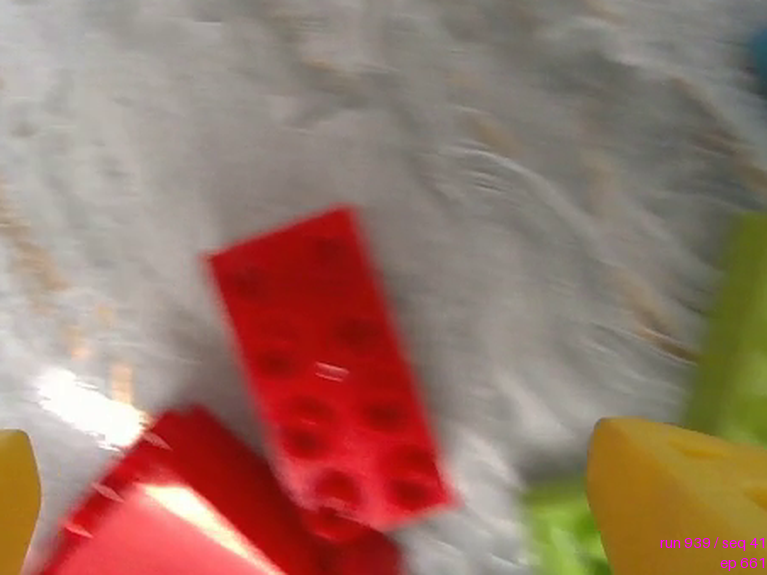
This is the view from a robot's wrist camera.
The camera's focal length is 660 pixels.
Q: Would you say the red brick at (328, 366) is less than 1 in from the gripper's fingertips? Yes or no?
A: no
